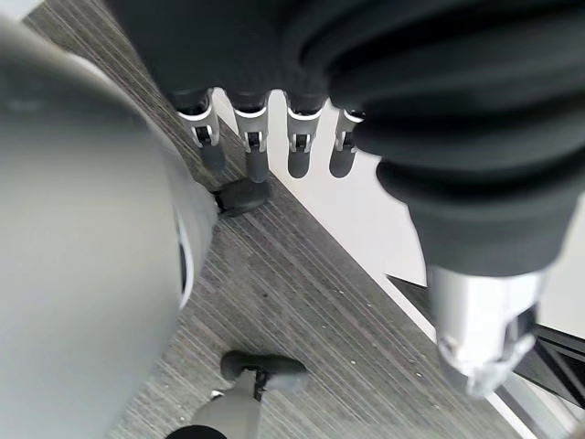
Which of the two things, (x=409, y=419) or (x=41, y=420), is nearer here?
(x=41, y=420)

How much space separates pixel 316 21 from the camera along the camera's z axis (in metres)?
0.05

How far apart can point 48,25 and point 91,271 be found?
0.75m

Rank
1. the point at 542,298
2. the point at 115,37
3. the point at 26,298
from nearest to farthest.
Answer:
the point at 26,298 < the point at 542,298 < the point at 115,37

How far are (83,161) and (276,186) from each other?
54.2 centimetres

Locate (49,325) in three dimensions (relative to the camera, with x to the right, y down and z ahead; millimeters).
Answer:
(-56, 20, 64)

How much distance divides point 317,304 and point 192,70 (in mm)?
590

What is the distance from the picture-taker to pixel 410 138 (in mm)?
52

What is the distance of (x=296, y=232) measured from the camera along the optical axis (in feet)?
2.02

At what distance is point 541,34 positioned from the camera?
3.3 centimetres

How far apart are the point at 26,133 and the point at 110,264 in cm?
3.7

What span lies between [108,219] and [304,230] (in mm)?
541

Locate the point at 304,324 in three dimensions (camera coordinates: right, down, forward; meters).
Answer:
(0.016, 0.196, 0.624)

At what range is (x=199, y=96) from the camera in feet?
0.35

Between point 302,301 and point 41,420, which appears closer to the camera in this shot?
point 41,420

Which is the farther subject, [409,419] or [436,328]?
[409,419]

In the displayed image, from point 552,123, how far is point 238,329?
63.0cm

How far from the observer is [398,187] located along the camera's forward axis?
2.41 inches

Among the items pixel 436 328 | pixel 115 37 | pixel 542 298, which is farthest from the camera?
pixel 115 37

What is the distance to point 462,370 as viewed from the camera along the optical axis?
0.270ft

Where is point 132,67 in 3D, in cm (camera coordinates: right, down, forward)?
(-32.5, -33.3, 56.4)

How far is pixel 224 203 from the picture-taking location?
58.1cm

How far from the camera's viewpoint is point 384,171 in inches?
2.59
